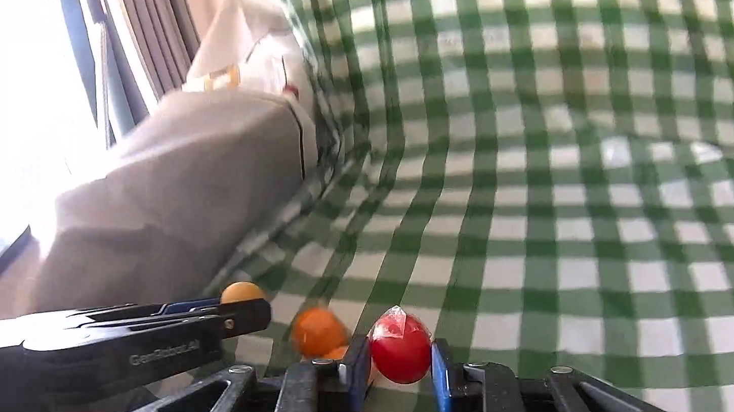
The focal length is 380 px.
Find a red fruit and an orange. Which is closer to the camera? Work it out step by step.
Red fruit: at (400, 338), depth ≈ 14.8 cm
Orange: at (319, 331), depth ≈ 25.7 cm
Depths: 14.8 < 25.7
Closer to the camera: red fruit
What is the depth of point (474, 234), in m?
0.349
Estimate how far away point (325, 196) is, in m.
0.445
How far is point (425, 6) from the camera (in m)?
0.429
